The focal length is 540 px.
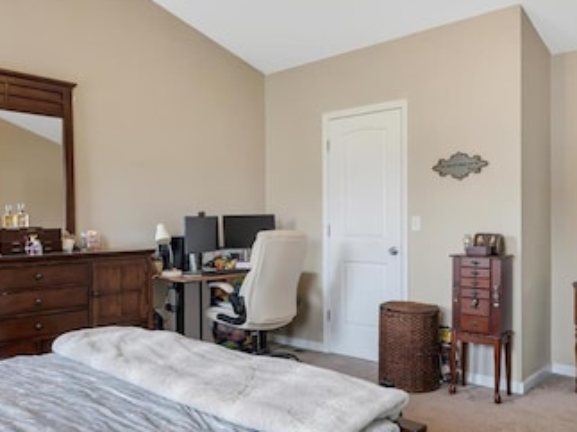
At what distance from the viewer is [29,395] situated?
1716 millimetres

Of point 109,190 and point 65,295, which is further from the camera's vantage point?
point 109,190

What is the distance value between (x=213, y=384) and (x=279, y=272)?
2421mm

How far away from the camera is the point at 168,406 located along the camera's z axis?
1.61 metres

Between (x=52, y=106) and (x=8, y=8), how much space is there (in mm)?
691

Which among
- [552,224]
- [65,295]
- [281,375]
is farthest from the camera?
[552,224]

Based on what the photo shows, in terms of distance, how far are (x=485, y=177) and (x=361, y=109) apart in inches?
48.5

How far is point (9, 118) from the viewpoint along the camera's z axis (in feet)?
12.2

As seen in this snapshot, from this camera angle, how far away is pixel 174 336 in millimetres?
2270

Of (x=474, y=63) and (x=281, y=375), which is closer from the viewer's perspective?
(x=281, y=375)

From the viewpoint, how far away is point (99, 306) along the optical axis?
366 cm

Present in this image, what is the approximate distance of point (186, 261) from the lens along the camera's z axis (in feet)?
14.8

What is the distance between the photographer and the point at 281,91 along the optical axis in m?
5.29

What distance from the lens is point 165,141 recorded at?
15.1 ft

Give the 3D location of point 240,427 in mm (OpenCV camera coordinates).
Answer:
(-130, 570, 1446)

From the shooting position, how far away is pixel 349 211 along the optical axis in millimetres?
4760

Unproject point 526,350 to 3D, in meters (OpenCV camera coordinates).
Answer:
(1.68, 0.95, 3.81)

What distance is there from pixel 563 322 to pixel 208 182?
3156 millimetres

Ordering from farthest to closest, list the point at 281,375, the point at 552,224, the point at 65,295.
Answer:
the point at 552,224 > the point at 65,295 > the point at 281,375

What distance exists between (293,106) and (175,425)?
4063 mm

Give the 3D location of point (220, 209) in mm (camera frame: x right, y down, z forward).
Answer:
(-629, -55, 5012)

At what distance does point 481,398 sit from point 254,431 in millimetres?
2700
